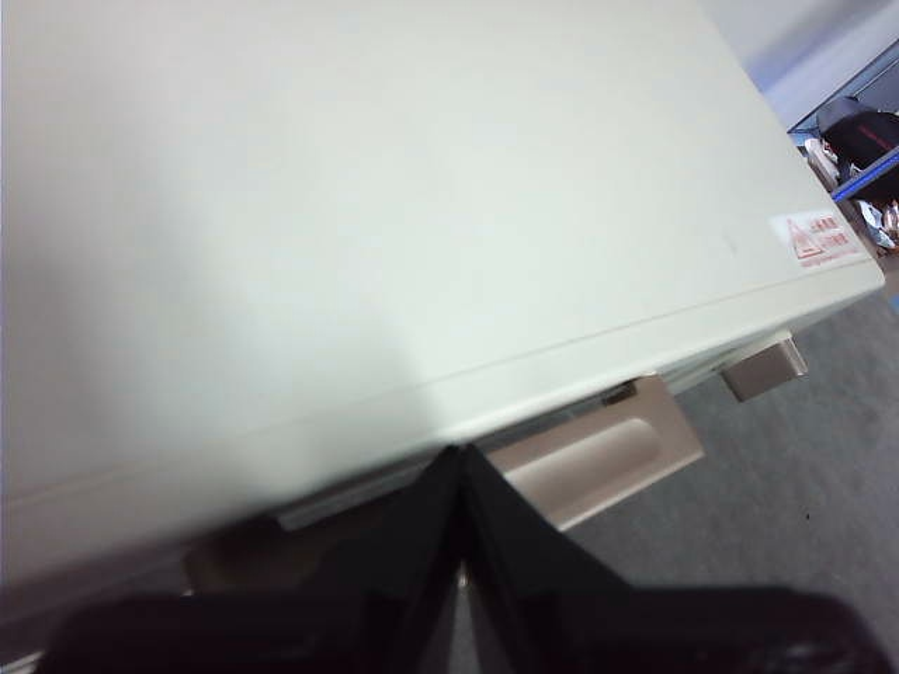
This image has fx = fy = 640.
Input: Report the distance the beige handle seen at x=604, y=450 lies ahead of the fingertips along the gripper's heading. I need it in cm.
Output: 4.4 centimeters.
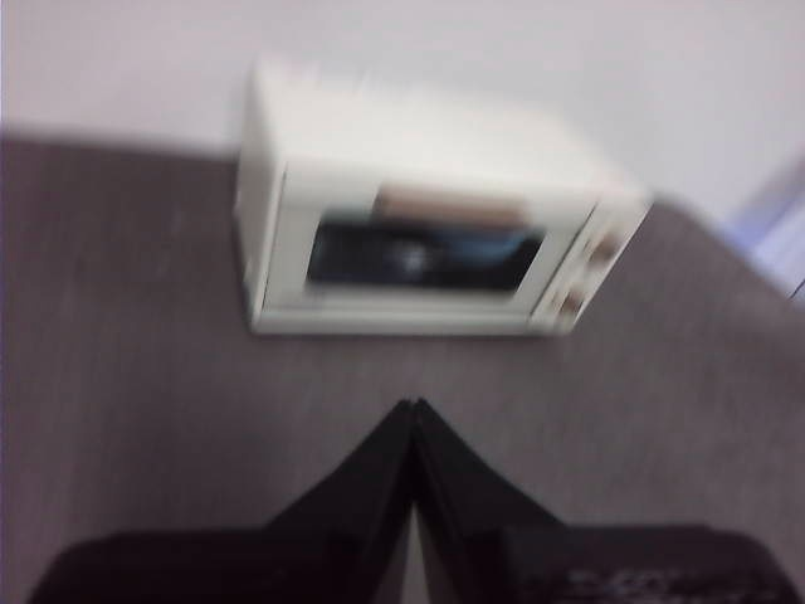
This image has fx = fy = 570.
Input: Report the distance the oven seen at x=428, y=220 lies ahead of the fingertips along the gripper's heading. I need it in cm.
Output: 37.9 centimeters.
